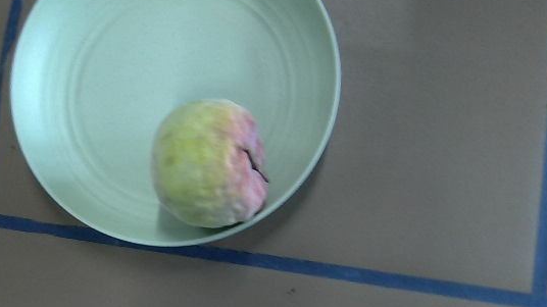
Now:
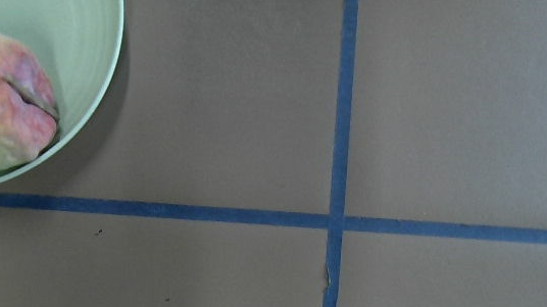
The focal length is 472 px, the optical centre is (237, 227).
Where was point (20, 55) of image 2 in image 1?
[250, 124]
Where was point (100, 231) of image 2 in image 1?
[292, 290]
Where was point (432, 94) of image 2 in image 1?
out of view
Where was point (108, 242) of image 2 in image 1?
[300, 302]
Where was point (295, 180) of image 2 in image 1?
[496, 254]
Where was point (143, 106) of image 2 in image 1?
[342, 171]
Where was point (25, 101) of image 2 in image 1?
[253, 168]
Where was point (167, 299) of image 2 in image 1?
out of view
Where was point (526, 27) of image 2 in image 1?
out of view
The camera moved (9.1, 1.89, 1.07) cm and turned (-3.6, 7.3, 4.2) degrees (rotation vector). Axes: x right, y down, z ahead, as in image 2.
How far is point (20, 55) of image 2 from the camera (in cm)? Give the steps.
Match in image 1: (250, 124)
Lens distortion: small
Without the rotation = (250, 124) rotated by (3.6, -7.3, -4.2) degrees = (181, 93)
Parallax in x = 181 - 20 = 161 px
Pixels from centre = 181 - 237 = -56 px
Depth = (focal length · move right - pixels from centre · move ahead) / parallax = (472 · 9.1 - (-56) · 1.07) / 161 = (4295.2 - (-59.92)) / 161 = 4355.12 / 161 = 27.1 cm
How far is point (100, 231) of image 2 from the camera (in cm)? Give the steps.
Match in image 1: (292, 290)
Lens distortion: small
Without the rotation = (292, 290) rotated by (3.6, -7.3, -4.2) degrees = (235, 258)
Parallax in x = 235 - 100 = 135 px
Pixels from centre = 235 - 237 = -2 px
Depth = (focal length · move right - pixels from centre · move ahead) / parallax = (472 · 9.1 - (-2) · 1.07) / 135 = (4295.2 - (-2.14)) / 135 = 4297.34 / 135 = 31.8 cm
